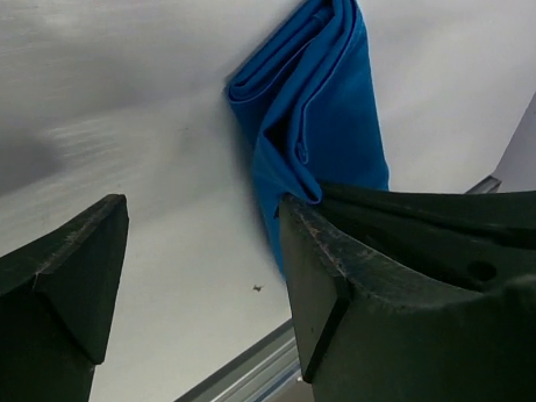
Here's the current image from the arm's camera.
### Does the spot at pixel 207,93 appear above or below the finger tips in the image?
The spot at pixel 207,93 appears above the finger tips in the image.

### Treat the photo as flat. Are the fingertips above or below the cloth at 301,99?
The fingertips appear below the cloth at 301,99 in the photo.

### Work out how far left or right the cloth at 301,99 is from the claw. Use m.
Just about 0.039 m right.

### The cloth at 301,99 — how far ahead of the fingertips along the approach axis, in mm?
Approx. 52 mm.

